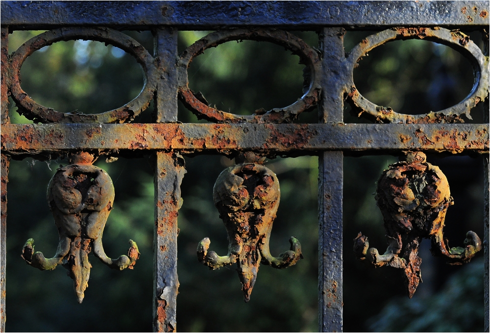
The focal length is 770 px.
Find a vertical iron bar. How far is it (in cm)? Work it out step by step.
Location: (166, 74)
Edges: (166, 28), (166, 122)
Size in pixels = 122 - 28 = 94 px
Actual size ≈ 8.0 cm
Distance from the camera = focal length * actual size / size in pixels = 770 * 8.0 / 94 = 65.5 cm
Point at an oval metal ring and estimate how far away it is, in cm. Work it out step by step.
Location: (84, 35)
Edges: (9, 80), (153, 74)
Size in pixels = sqrt((153 - 9)^2 + (80 - 74)^2) = 144 px
Actual size ≈ 12.2 cm
Distance from the camera = focal length * actual size / size in pixels = 770 * 12.2 / 144 = 65.2 cm
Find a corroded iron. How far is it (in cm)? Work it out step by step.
Location: (79, 222)
Edges: (78, 300), (82, 152)
Size in pixels = sqrt((82 - 78)^2 + (300 - 152)^2) = 148 px
Actual size ≈ 12.4 cm
Distance from the camera = focal length * actual size / size in pixels = 770 * 12.4 / 148 = 64.5 cm
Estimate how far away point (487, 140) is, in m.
0.656
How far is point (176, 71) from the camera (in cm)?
65.3
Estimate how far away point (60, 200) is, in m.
0.637
